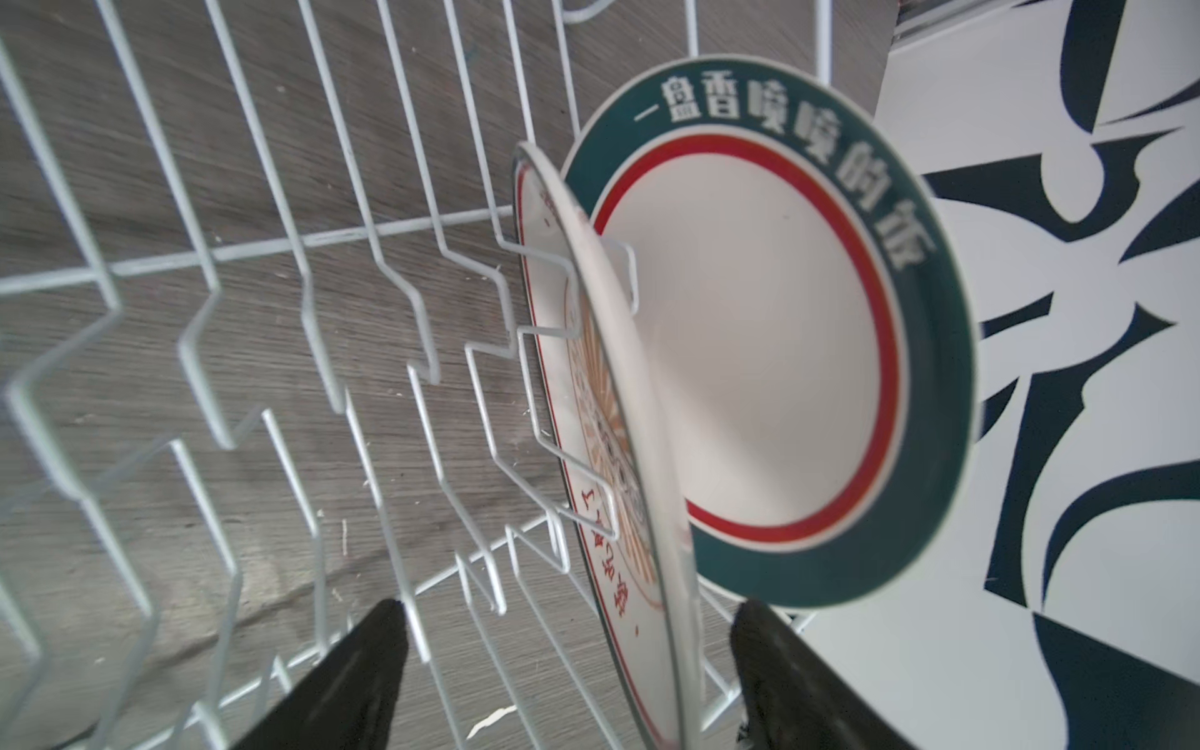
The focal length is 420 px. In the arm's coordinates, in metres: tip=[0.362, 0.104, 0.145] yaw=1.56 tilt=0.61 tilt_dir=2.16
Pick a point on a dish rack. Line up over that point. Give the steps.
Dish rack: pixel (222, 714)
Going straight down, the gripper lands at: (445, 452)
Error right in the picture ~ -0.096 m
Error up in the picture ~ -0.096 m
Picture right, in the arm's axes = (cos(yaw), sin(yaw)) = (cos(1.56), sin(1.56)) = (0.011, 1.000)
Picture up, in the arm's axes = (-sin(yaw), cos(yaw)) = (-1.000, 0.011)
Move = error right * picture right + error up * picture up = -0.096 * (0.011, 1.000) + (-0.096) * (-1.000, 0.011) = (0.095, -0.097) m
New position = tip + move = (0.362, 0.104) + (0.095, -0.097) = (0.457, 0.007) m
Length of the move = sqrt(0.095**2 + (-0.097)**2) = 0.136 m
Already lined up (within 0.02 m)? 0.136 >= 0.02, so no
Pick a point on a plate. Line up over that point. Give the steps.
Plate: pixel (769, 259)
Going straight down, the gripper lands at: (445, 452)
Error right in the picture ~ 0.062 m
Error up in the picture ~ 0.079 m
Picture right, in the arm's axes = (cos(yaw), sin(yaw)) = (cos(1.56), sin(1.56)) = (0.011, 1.000)
Picture up, in the arm's axes = (-sin(yaw), cos(yaw)) = (-1.000, 0.011)
Move = error right * picture right + error up * picture up = 0.062 * (0.011, 1.000) + 0.079 * (-1.000, 0.011) = (-0.078, 0.063) m
New position = tip + move = (0.362, 0.104) + (-0.078, 0.063) = (0.284, 0.167) m
Length of the move = sqrt((-0.078)**2 + 0.063**2) = 0.100 m
Already lined up (within 0.02 m)? 0.100 >= 0.02, so no
